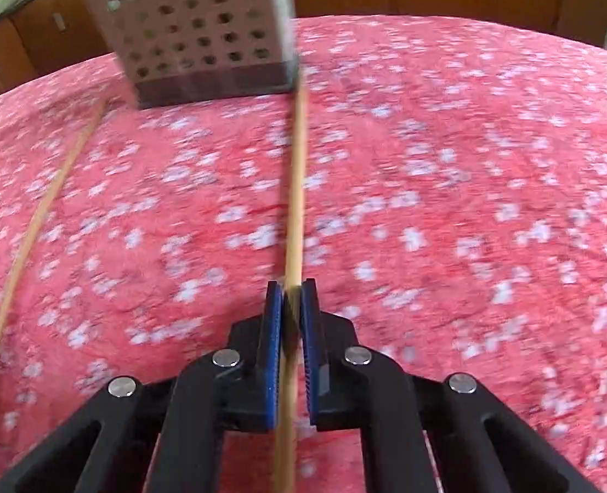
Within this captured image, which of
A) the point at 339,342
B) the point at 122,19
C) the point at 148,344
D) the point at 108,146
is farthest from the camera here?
the point at 108,146

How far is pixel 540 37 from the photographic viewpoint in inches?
10.06

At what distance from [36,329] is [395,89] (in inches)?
10.50

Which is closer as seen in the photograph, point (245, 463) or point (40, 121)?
point (245, 463)

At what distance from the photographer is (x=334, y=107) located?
202mm

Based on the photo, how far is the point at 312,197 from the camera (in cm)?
16.4

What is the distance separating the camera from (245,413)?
0.07m

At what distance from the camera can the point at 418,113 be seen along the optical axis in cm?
19.1

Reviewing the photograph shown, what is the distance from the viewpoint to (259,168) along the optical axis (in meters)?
0.18

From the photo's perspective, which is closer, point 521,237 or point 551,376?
point 551,376

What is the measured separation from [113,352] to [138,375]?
18 millimetres

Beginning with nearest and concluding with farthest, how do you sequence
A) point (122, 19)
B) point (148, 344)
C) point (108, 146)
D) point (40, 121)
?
point (148, 344), point (122, 19), point (108, 146), point (40, 121)

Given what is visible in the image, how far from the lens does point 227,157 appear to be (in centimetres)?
18.5

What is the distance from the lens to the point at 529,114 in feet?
0.60

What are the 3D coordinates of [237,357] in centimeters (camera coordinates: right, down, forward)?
(-1.7, 3.0, 8.5)

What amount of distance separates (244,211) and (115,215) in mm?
77

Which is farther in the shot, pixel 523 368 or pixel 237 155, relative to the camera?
pixel 237 155

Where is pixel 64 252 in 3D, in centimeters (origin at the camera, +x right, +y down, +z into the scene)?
(-13.6, 0.8, 16.0)

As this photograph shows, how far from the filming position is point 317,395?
7.7 cm

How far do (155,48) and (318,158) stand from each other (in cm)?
14.2

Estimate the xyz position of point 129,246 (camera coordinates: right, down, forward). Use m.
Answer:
(-0.089, 0.002, 0.157)

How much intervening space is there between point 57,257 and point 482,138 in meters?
0.26

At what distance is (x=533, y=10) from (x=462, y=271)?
1.62m
